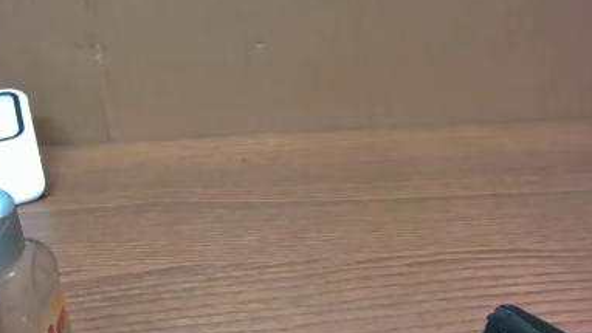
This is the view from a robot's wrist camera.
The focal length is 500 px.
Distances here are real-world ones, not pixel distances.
the spot at (48, 10) to the spot at (330, 171) straight line ... 37 centimeters
the spot at (488, 152) to the spot at (521, 211) straight line ... 12 centimeters
the spot at (512, 51) to the spot at (25, 101) straight line ... 57 centimeters
the spot at (521, 211) depth value ... 48 centimeters
sensor-to-spot at (330, 171) distance ... 55 centimeters
